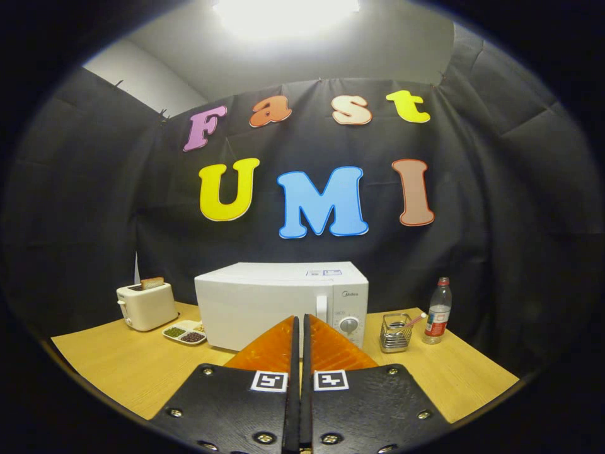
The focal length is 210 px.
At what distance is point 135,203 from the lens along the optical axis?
2.881ft

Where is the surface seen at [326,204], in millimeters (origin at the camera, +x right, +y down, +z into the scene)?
(90, -96, 757)

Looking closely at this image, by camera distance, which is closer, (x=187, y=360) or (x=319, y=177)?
(x=187, y=360)

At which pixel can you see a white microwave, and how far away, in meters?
[279, 303], 0.394 meters

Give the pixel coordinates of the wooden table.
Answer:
[109,365]

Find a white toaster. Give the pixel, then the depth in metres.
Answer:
(147, 304), 0.488 metres

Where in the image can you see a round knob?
[348,325]

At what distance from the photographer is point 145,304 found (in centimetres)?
48.0

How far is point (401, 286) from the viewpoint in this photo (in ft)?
2.179

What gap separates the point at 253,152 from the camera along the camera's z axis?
85.3 centimetres

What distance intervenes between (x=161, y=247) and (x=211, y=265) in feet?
1.068

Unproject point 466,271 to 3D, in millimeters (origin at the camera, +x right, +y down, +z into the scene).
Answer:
(610, 181, 569)

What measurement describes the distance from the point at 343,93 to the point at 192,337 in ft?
4.355

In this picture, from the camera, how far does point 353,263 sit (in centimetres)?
71.2

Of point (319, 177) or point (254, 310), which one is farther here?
point (319, 177)

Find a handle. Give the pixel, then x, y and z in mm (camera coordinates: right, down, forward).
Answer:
(322, 309), at (39, 180, 362)

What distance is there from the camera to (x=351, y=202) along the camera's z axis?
0.740m

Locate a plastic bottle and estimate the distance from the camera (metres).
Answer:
(438, 312), 0.377 metres

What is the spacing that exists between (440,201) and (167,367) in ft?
3.443

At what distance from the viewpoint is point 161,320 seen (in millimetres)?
526

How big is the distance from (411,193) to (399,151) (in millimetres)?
214

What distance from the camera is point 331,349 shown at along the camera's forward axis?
0.092 metres

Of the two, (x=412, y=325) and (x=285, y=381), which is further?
(x=412, y=325)
